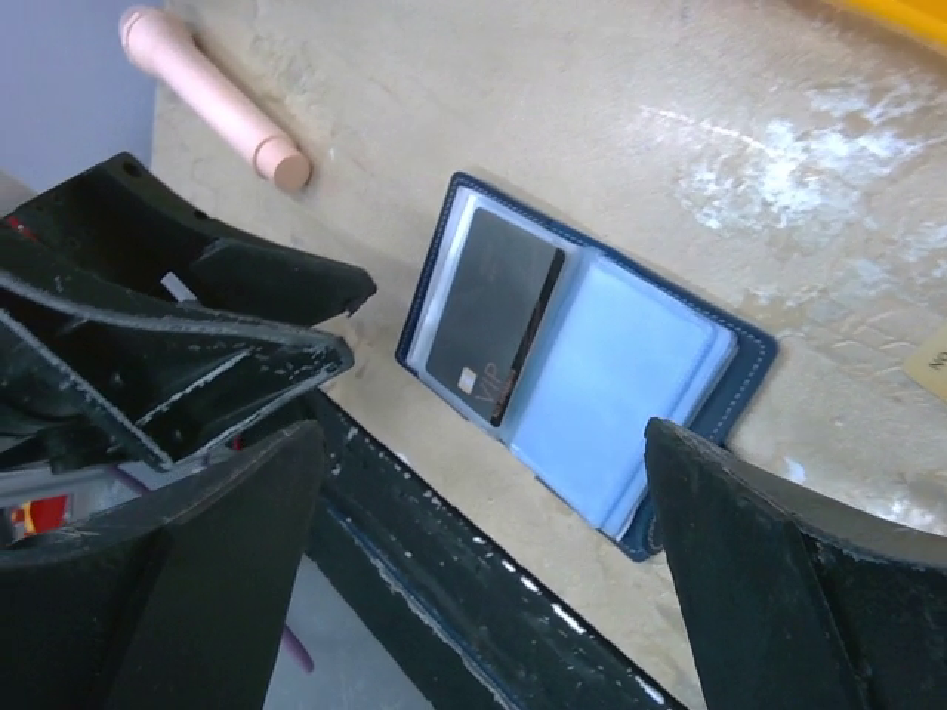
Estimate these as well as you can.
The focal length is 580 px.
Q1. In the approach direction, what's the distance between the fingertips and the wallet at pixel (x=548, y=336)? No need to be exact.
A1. 3 inches

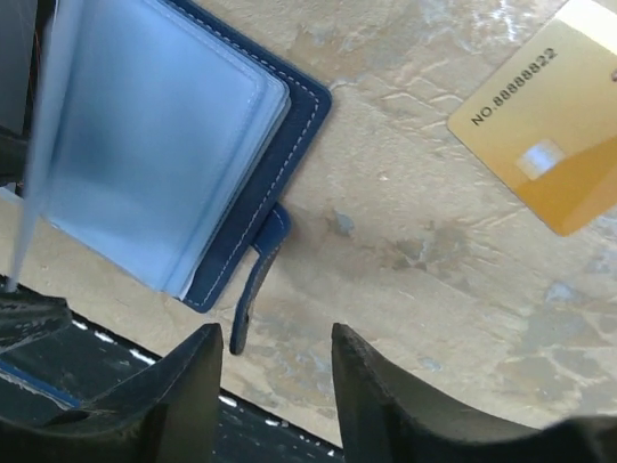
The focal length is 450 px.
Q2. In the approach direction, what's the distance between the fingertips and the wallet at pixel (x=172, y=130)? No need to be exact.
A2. 2 inches

